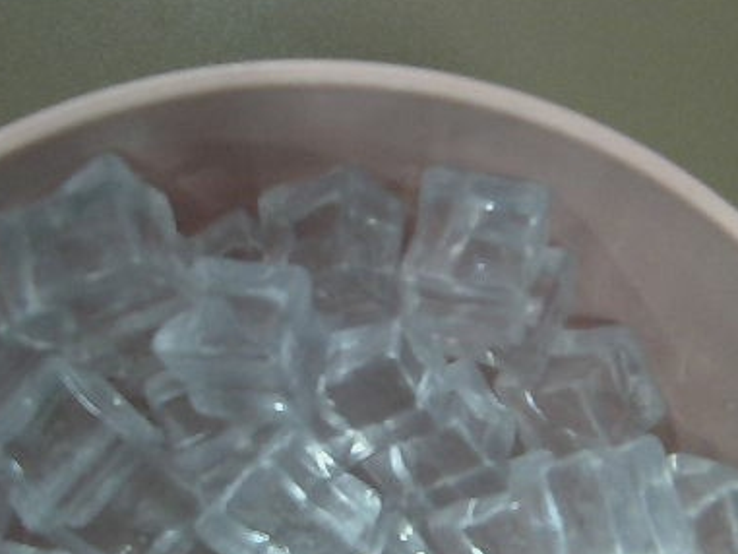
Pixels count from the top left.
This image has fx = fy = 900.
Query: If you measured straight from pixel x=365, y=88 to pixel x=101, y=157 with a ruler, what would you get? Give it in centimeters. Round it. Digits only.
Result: 4
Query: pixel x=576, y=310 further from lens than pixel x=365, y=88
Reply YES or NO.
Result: YES
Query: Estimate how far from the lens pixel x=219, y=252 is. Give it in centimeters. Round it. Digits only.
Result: 16
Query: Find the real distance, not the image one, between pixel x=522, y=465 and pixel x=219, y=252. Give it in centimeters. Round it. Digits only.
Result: 7
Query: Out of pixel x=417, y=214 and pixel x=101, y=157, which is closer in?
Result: pixel x=101, y=157
